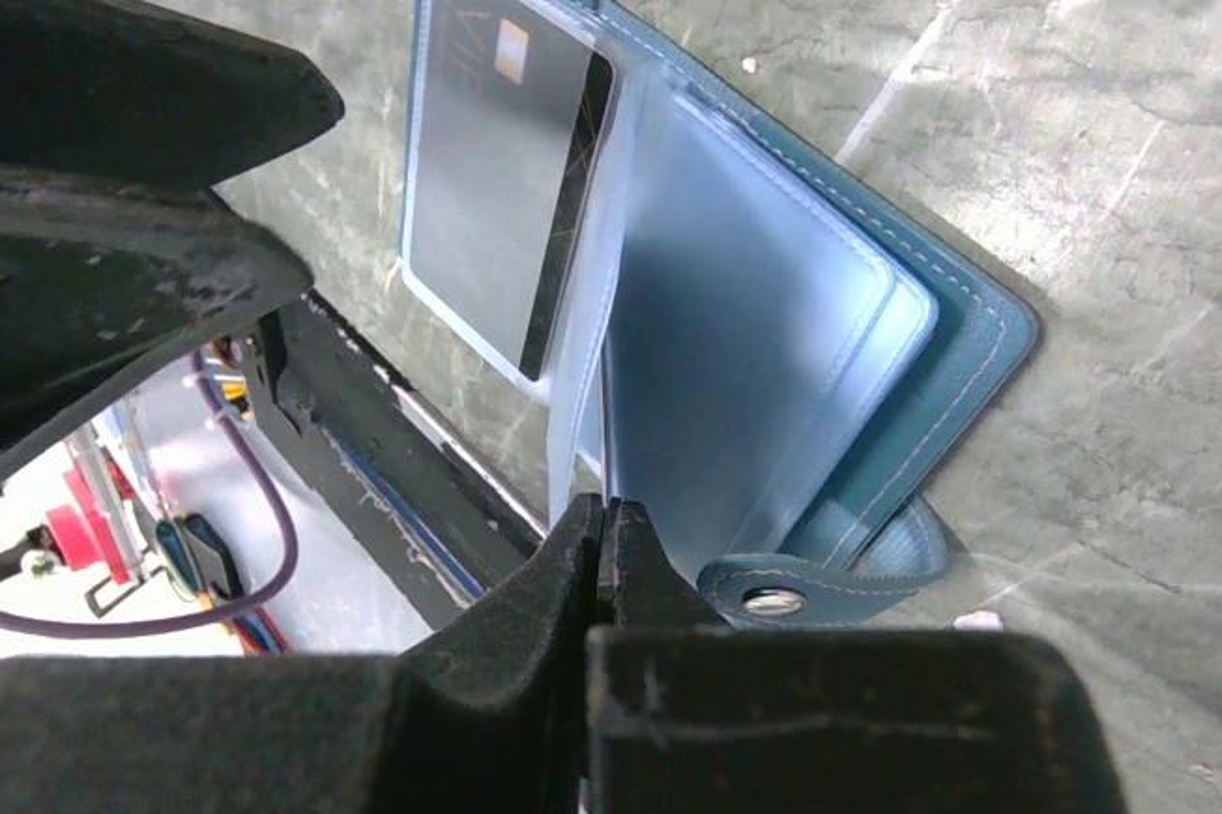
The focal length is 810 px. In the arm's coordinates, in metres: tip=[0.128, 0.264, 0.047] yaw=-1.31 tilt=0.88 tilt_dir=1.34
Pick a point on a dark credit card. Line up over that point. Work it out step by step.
Dark credit card: at (506, 158)
Where the gripper would land: (721, 458)
Gap right in the image: about -0.066 m
Gap up in the image: about 0.051 m
Image right, in the arm's axes = (cos(yaw), sin(yaw)) = (cos(-1.31), sin(-1.31)) = (0.258, -0.966)
Image up, in the arm's axes = (-sin(yaw), cos(yaw)) = (0.966, 0.258)
Move = gap right * image right + gap up * image up = -0.066 * (0.258, -0.966) + 0.051 * (0.966, 0.258) = (0.032, 0.077) m
Goal = tip + move = (0.128, 0.264) + (0.032, 0.077) = (0.160, 0.341) m
Length of the move = sqrt(0.032^2 + 0.077^2) = 0.083 m
Lined up already (within 0.02 m)? 0.083 >= 0.02, so no
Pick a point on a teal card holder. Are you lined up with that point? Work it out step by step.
Teal card holder: at (968, 337)
Where the gripper would land: (721, 458)
Gap right in the image: about 0.044 m
Gap up in the image: about 0.039 m
Image right, in the arm's axes = (cos(yaw), sin(yaw)) = (cos(-1.31), sin(-1.31)) = (0.258, -0.966)
Image up, in the arm's axes = (-sin(yaw), cos(yaw)) = (0.966, 0.258)
Move = gap right * image right + gap up * image up = 0.044 * (0.258, -0.966) + 0.039 * (0.966, 0.258) = (0.049, -0.032) m
Goal = tip + move = (0.128, 0.264) + (0.049, -0.032) = (0.177, 0.232) m
Length of the move = sqrt(0.049^2 + (-0.032)^2) = 0.059 m
Lined up (within 0.02 m)? 0.059 >= 0.02, so no
